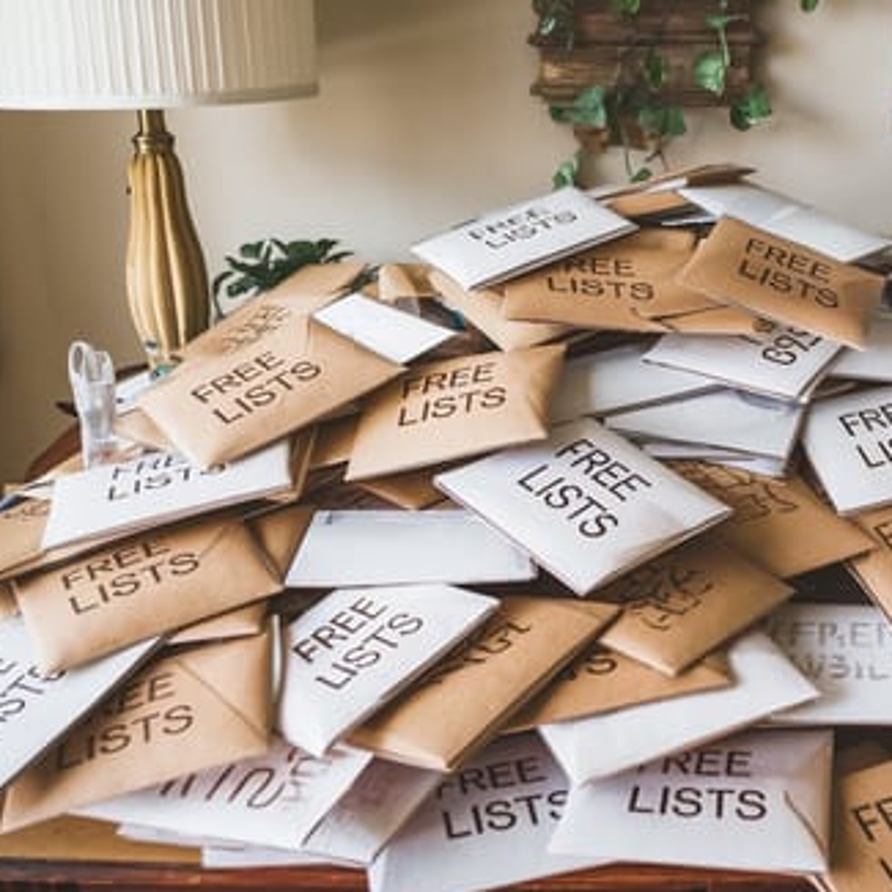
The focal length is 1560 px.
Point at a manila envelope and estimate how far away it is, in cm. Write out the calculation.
Pixel: (155, 728)
Edges: (4, 811), (273, 662)
Size in the image = sqrt((273 - 4)^2 + (811 - 662)^2) = 308 px
Actual size ≈ 18.5 cm
Depth = focal length * actual size / size in the image = 1560 * 18.5 / 308 = 93.7 cm
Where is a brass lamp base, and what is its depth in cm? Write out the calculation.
Pixel: (163, 248)
Edges: (152, 111), (171, 363)
Size in the image = sqrt((171 - 152)^2 + (363 - 111)^2) = 253 px
Actual size ≈ 22.4 cm
Depth = focal length * actual size / size in the image = 1560 * 22.4 / 253 = 138.1 cm
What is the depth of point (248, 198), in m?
1.61
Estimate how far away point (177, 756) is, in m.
0.92
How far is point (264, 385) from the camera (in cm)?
105.6
